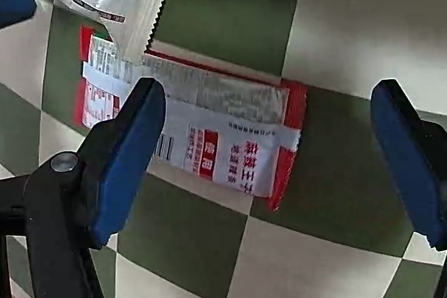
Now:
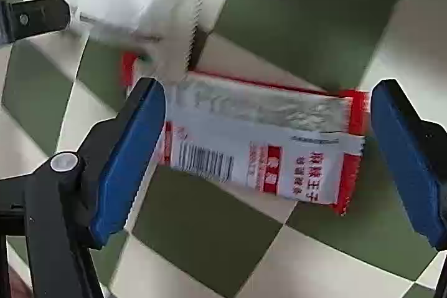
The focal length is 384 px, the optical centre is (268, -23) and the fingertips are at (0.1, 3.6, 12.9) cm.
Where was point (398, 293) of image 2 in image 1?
[389, 274]
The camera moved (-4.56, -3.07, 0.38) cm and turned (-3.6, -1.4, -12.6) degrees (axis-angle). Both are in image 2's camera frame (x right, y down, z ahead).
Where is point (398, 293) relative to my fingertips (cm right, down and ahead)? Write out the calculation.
Match in image 1: (389, 274)
Lens distortion: too large to triangulate
Depth ≈ 14.6 cm
Right of the camera ≈ 7.1 cm
Down from the camera ≈ 17.2 cm
Offset = (right, down, depth) - fingertips = (7.1, 17.2, 14.6) - (0.1, 3.6, 12.9) = (7.0, 13.6, 1.7) cm
Would closing now pinch that exact spot? no
